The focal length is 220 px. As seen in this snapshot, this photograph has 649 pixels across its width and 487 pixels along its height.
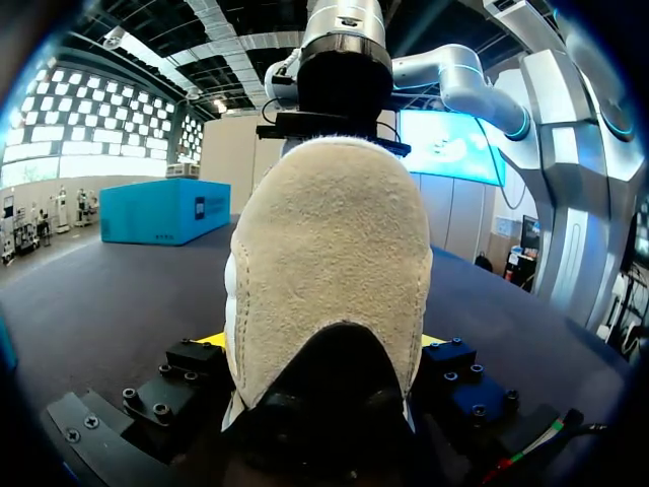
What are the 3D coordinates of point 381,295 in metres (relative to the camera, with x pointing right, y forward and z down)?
(0.016, 0.054, 0.012)

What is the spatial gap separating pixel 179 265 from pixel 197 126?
689.2 centimetres

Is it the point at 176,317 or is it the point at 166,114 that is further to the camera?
the point at 166,114

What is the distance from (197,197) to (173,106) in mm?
6708

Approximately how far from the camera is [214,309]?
18.0 cm

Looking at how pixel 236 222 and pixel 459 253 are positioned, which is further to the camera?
pixel 459 253

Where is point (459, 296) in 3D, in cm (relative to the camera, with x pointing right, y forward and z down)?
(18.3, 23.9, 6.4)

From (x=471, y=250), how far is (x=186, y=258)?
2.907 metres

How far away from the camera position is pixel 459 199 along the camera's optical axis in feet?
7.070

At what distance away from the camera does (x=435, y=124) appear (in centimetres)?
154.9

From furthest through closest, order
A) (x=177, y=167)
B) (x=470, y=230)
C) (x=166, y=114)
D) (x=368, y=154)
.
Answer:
(x=166, y=114) > (x=177, y=167) > (x=470, y=230) > (x=368, y=154)

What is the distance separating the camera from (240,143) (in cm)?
223.6

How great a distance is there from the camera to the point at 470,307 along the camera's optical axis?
0.208m

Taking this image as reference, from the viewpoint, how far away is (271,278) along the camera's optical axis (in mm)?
54

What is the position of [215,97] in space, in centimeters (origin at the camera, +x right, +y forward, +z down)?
(-294.3, 426.9, -413.9)

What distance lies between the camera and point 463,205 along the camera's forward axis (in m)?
2.162

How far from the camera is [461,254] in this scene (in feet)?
7.603

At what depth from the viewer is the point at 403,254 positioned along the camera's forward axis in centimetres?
5.5

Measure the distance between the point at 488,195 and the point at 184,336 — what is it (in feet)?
10.452

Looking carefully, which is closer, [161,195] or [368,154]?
[368,154]

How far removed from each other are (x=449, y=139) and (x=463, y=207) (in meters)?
0.991

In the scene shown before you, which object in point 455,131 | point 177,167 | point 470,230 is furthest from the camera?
point 177,167

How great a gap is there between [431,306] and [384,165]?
0.215m
